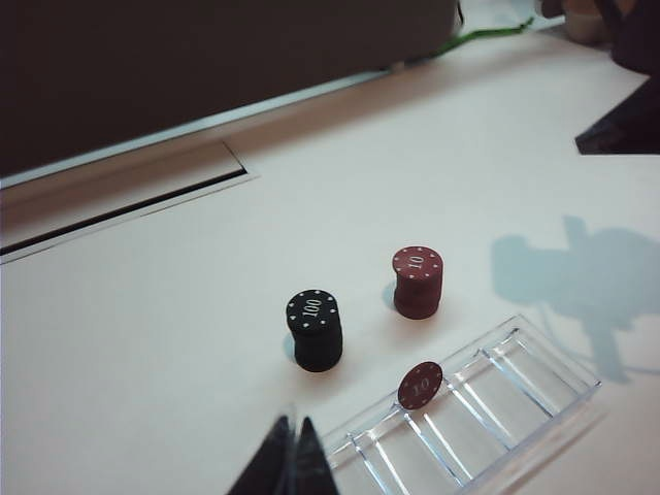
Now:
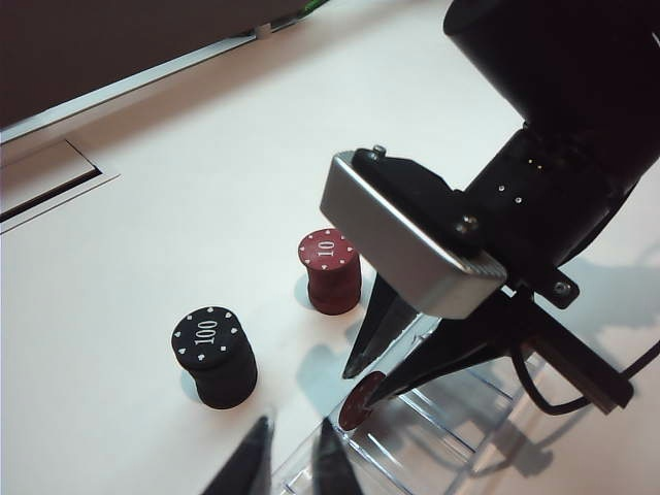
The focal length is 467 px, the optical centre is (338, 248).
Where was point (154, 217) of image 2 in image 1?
[281, 214]
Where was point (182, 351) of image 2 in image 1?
[292, 317]
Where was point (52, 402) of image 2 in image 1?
[189, 338]
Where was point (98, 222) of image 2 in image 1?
[239, 211]
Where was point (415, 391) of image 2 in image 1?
[468, 389]
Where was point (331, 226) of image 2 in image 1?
[425, 243]
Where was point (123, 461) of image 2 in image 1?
[233, 391]
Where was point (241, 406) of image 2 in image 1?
[325, 374]
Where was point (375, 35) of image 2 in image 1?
[499, 81]
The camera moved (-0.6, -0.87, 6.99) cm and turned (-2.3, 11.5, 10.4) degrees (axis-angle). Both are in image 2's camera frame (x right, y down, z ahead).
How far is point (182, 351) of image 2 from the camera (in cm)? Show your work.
In image 1: (292, 317)
Lens distortion: small
Corrected for the turn = (292, 317) rotated by (2.3, -11.5, -10.4) degrees = (207, 316)
Disparity in y = 316 − 351 = -35 px
Pixels from centre = 316 − 248 = 68 px
Depth = (focal length × move down − pixels from centre × move ahead) / disparity = (467 × (-0.87) − 68 × 6.99) / (-35) = (-406.29 − 475.32) / (-35) = -881.61 / (-35) = 25.2 cm
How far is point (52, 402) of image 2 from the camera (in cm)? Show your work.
In image 1: (189, 338)
Lens distortion: small
Corrected for the turn = (189, 338) rotated by (2.3, -11.5, -10.4) degrees = (99, 362)
Disparity in x = 99 − 52 = 47 px
Pixels from centre = 99 − 338 = -239 px
Depth = (focal length × move right − pixels from centre × move ahead) / disparity = (467 × (-0.6) − (-239) × 6.99) / 47 = (-280.2 − (-1670.61)) / 47 = 1390.41 / 47 = 29.6 cm
